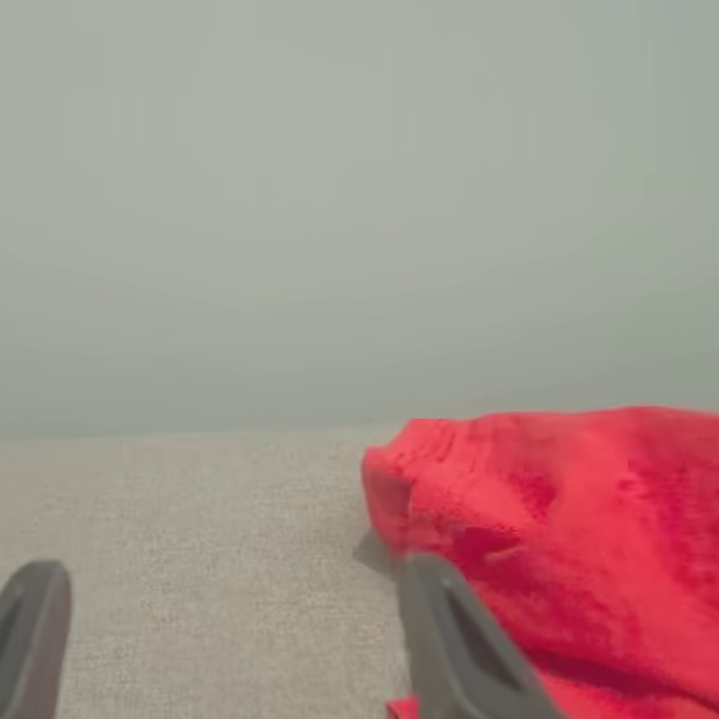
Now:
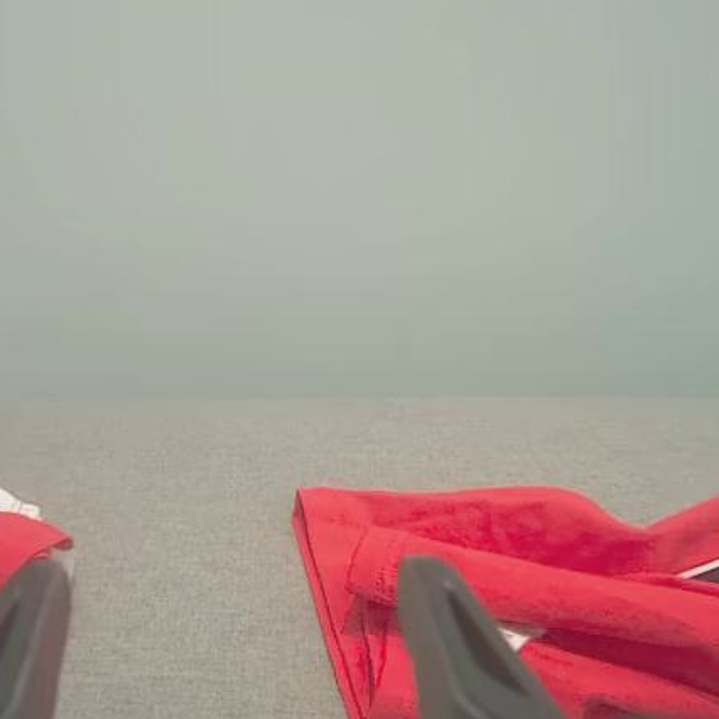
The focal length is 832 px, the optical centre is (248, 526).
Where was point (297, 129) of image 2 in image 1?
[199, 116]
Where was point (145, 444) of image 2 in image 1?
[14, 506]
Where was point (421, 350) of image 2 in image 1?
[349, 366]
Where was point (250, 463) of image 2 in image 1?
[148, 529]
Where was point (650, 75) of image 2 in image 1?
[593, 52]
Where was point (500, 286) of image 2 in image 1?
[434, 292]
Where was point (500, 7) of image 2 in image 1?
out of view
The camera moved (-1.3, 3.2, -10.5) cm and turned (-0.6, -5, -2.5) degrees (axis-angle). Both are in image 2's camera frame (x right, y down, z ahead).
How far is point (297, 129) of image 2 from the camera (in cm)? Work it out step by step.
Match in image 1: (199, 116)
Lens distortion: small
Without the rotation = (199, 116) rotated by (0.6, 5, 2.5) degrees = (290, 105)
Shift in y = 105 - 129 = -24 px
Pixels from centre = 105 - 526 = -421 px
Depth = (focal length * move down - pixels from centre * move ahead) / shift = (832 * 3.2 - (-421) * (-10.5)) / (-24) = (2662.4 - 4420.5) / (-24) = -1758.1 / (-24) = 73.3 cm
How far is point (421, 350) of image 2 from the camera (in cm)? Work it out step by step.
Match in image 1: (349, 366)
Lens distortion: small
Without the rotation = (349, 366) rotated by (0.6, 5, 2.5) degrees = (431, 361)
Shift in y = 361 - 350 = 11 px
Pixels from centre = 361 - 526 = -165 px
Depth = (focal length * move down - pixels from centre * move ahead) / shift = (832 * 3.2 - (-165) * (-10.5)) / 11 = (2662.4 - 1732.5) / 11 = 929.9 / 11 = 84.5 cm
